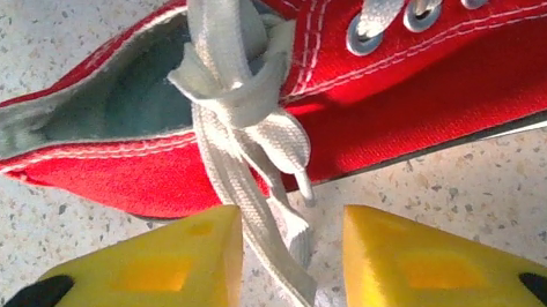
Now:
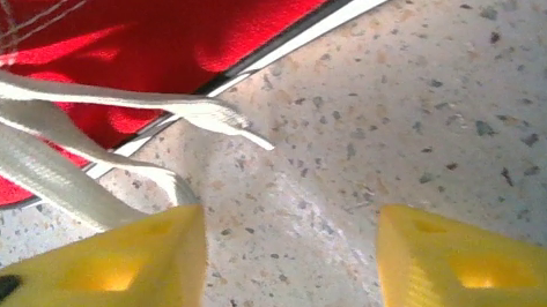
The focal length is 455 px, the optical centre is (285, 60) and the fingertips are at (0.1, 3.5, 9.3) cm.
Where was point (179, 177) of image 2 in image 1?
[308, 229]
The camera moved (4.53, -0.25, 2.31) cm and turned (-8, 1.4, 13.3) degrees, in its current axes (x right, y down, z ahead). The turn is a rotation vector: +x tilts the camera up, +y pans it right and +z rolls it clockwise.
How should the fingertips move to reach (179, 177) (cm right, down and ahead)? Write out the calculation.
Same point in image 1: (308, 229)
Lens distortion: small
With the camera's turn undone = (308, 229) rotated by (8, -1.4, -13.3) degrees = (326, 152)
Parallax in x = 326 − 179 = 147 px
Pixels from centre = 326 − 285 = 41 px
Depth = (focal length × move right − pixels from centre × move ahead) ÷ parallax = (455 × 4.53 − 41 × 2.31) ÷ 147 = (2061.15 − 94.71) ÷ 147 = 1966.44 ÷ 147 = 13.4 cm
Right of the camera = (x − centre x) × depth ÷ focal length = (179 − 285) × 13.4 ÷ 455 = -3.1 cm
Down from the camera = (y − centre y) × depth ÷ focal length = (177 − 60) × 13.4 ÷ 455 = 3.4 cm
From the fingertips = (right, down, depth) − fingertips = (-3.1, 3.4, 13.4) − (0.1, 3.5, 9.3) = (-3.2, -0.1, 4.1) cm
Is that point where the fingertips would close? no
